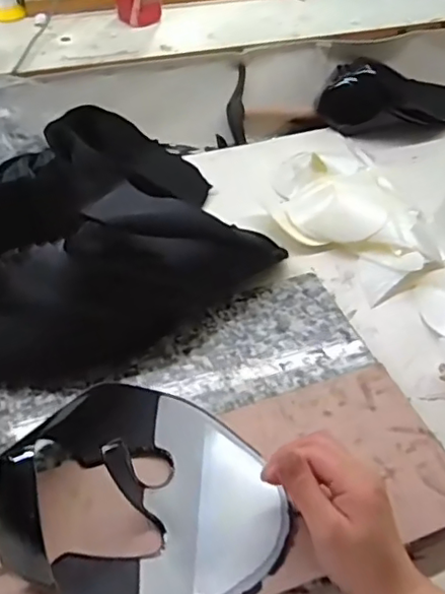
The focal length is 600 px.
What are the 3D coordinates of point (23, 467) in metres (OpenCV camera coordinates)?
(-0.140, 0.117, 0.443)

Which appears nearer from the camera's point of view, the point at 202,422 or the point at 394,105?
the point at 202,422

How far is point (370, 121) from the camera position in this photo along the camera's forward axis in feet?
2.960

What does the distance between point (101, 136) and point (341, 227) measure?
0.323m

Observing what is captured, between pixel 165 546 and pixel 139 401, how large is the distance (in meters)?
0.114

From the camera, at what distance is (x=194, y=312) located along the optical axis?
63.5cm

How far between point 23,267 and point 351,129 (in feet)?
1.880

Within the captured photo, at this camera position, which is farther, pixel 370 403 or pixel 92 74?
pixel 92 74

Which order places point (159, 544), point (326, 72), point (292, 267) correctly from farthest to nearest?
point (326, 72) → point (292, 267) → point (159, 544)

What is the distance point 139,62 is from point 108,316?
46.9cm

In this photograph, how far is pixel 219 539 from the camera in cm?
48.7

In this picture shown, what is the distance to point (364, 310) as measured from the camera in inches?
27.31

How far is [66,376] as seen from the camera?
57.6 centimetres

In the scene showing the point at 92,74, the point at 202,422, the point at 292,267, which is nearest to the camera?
the point at 202,422

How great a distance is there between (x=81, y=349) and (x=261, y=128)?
550 mm

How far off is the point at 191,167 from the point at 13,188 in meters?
0.271

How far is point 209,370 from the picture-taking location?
593 mm

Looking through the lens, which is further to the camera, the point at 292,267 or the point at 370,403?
the point at 292,267

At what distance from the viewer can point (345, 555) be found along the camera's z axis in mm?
437

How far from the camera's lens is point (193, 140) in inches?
36.08

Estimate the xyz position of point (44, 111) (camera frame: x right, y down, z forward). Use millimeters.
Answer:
(-252, -262, 820)

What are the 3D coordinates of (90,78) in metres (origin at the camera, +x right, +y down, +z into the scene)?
(-0.193, -0.319, 0.846)

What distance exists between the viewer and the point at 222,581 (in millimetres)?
468
